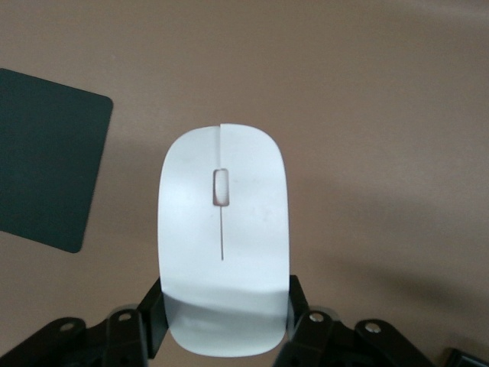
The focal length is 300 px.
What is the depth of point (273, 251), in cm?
12.5
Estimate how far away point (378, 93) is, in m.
0.35
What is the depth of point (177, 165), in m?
0.13
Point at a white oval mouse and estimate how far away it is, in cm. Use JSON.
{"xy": [223, 213], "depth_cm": 12.4}
